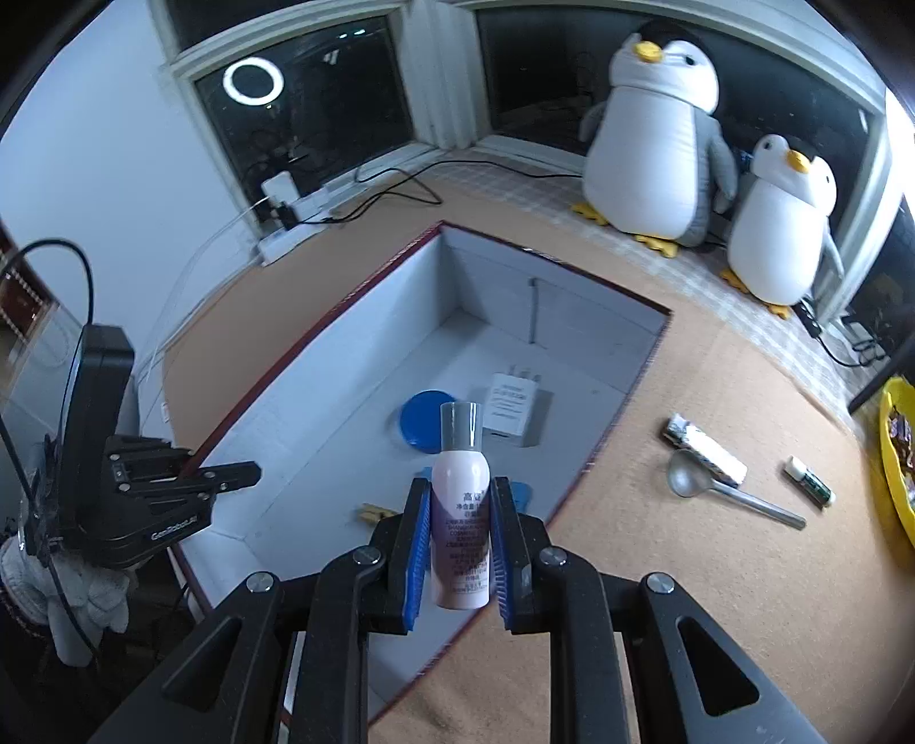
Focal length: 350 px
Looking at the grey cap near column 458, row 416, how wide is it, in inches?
To fit around the grey cap near column 458, row 416, the fingers should spread 0.5 inches.

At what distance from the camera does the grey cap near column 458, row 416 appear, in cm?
The grey cap near column 458, row 416 appears at a camera distance of 12.4 centimeters.

